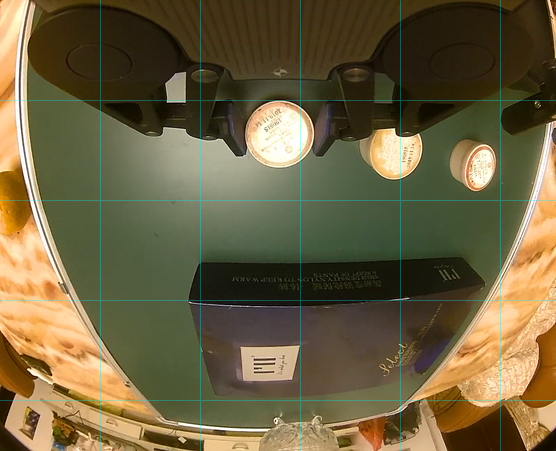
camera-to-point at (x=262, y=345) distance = 19 centimeters.
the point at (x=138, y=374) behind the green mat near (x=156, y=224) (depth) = 10 centimeters.
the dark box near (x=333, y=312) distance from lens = 18 centimeters.
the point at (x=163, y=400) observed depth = 34 centimeters.
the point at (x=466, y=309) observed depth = 20 centimeters.
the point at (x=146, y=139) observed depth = 16 centimeters.
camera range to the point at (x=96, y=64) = 4 centimeters.
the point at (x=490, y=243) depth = 23 centimeters.
